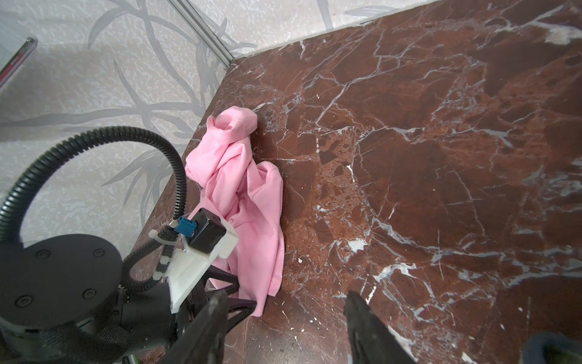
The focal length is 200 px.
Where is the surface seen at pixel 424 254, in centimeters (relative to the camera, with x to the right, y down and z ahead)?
(14.2, 6.8, 20.6)

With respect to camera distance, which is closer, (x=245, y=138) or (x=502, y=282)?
(x=502, y=282)

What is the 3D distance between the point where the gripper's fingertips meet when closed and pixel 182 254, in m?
0.148

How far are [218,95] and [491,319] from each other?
2.242 feet

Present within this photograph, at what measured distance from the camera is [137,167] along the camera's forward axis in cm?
60.1

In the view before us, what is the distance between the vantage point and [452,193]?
21.3 centimetres

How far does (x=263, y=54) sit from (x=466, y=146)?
0.519m

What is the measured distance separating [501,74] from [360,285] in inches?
10.68

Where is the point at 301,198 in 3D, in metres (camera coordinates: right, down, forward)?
(0.028, 0.022, 0.315)

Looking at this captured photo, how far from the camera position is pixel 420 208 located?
0.223 metres

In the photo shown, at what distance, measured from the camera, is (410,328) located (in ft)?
0.626

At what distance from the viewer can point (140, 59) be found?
1.819 feet

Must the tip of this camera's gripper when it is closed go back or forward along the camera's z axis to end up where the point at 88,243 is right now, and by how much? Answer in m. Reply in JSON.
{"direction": "forward", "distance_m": 0.057}

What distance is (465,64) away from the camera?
25.5cm

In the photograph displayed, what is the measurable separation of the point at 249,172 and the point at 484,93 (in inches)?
12.62

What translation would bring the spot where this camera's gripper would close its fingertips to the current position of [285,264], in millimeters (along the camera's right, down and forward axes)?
(4, 56, 194)

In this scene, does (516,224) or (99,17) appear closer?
(516,224)

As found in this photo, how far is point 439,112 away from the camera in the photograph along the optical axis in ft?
0.819

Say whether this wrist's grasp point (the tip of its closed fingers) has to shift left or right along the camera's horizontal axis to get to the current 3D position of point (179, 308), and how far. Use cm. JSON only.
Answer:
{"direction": "left", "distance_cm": 10.1}

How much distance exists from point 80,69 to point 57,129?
0.142m

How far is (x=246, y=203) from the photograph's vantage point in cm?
34.5

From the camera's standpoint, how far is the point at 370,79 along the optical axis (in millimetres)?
328

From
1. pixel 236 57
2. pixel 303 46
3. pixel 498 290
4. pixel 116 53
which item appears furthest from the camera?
pixel 236 57

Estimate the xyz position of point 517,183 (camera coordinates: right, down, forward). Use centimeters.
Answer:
(21.6, 0.0, 18.9)

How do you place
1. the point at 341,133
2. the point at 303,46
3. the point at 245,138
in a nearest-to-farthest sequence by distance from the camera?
the point at 341,133, the point at 245,138, the point at 303,46

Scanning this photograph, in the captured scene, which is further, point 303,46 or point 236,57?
point 236,57

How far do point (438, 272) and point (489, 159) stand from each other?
119 mm
